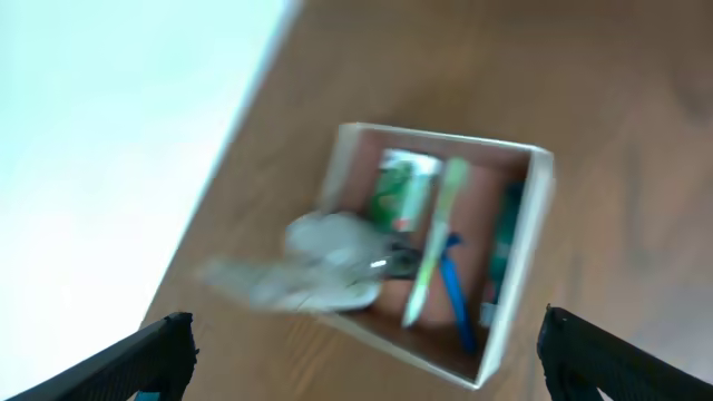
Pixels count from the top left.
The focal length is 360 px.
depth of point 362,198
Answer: 0.424m
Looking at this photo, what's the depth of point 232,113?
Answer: 0.595m
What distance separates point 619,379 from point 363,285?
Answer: 0.288m
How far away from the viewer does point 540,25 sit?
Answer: 0.401m
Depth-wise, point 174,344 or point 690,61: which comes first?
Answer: Point 174,344
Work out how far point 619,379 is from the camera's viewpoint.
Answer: 0.066m
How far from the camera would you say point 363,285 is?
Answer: 0.347m
